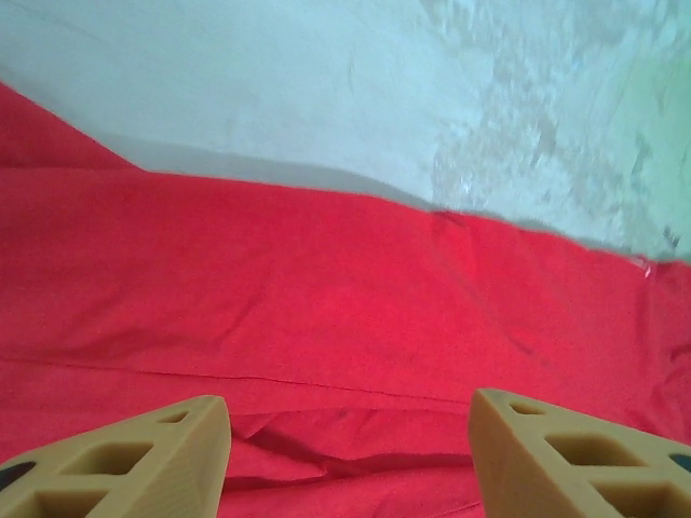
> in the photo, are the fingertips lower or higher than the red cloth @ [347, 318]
Lower.
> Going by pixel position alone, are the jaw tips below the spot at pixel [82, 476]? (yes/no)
No.
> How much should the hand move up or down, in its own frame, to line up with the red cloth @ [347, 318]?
Down 4.4 centimetres.
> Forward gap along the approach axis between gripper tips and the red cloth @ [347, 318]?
Approximately 9.9 centimetres.
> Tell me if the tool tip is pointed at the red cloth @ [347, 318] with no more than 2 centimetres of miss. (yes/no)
No.
